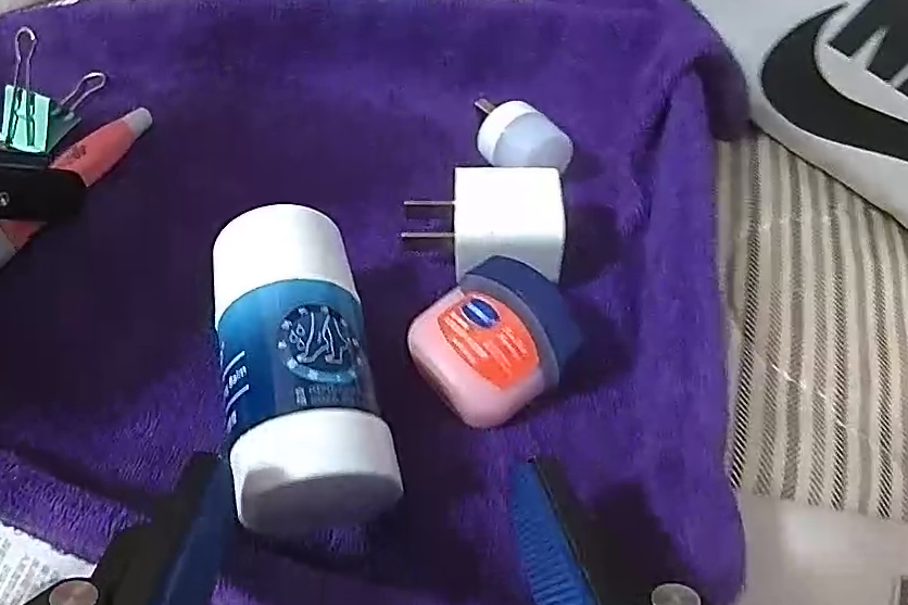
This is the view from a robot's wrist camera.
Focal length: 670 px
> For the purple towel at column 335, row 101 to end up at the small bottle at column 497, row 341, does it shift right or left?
Right.
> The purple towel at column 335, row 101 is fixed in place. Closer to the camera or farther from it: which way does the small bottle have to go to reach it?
Farther.
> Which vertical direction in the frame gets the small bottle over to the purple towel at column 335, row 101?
Up.
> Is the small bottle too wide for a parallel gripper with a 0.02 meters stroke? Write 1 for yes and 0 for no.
1
